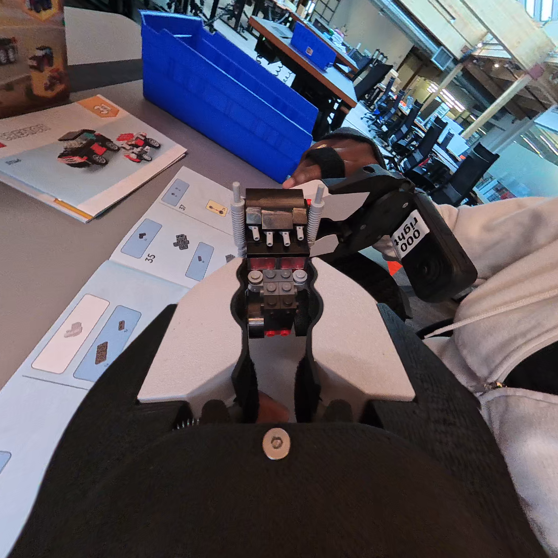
What distance separates the light sleeve at column 508, row 237 from the camera?
[a] 625 mm [b] 2344 mm [c] 322 mm [d] 1210 mm
c

Please give distance of the blue bin at column 221, row 98 from the closed booklet at column 79, row 160.
[a] 225 mm [b] 113 mm [c] 28 mm [d] 56 mm
a

200 mm — is the blue bin at column 221, row 98 closer than that to the camera?
[a] Yes [b] No
b

Does the spot at pixel column 137, row 393 appear closer to the camera than the closed booklet at column 79, row 160 in this picture?
[a] No [b] Yes
b

distance from the spot at pixel column 192, row 170 to the spot at pixel column 410, row 224?
[a] 293 mm [b] 170 mm
a

